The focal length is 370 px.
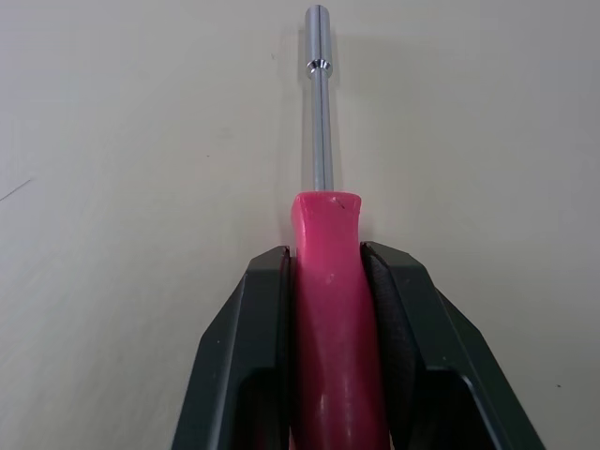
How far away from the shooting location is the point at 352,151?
0.128 m

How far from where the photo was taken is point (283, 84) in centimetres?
13.7

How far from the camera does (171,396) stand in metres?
0.086

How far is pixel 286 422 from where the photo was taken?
0.209 ft

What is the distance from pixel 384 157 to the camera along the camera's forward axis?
0.126m

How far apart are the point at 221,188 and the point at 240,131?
0.079 ft

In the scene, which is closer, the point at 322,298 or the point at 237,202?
the point at 322,298

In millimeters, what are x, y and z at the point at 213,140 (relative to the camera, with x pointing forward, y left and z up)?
(126, 30, 29)

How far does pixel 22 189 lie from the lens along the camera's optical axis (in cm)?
11.7

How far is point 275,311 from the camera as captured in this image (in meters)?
0.065

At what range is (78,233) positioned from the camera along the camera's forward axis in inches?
4.26

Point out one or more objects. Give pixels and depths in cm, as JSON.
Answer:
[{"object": "pink-handled driver", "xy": [329, 309], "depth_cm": 7.7}]

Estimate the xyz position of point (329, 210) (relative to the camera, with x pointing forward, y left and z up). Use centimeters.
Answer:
(9.2, -0.7, 0.4)

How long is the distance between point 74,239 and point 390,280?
92 millimetres

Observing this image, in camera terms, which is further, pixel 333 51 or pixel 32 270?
pixel 333 51

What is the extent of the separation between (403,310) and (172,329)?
0.060 m
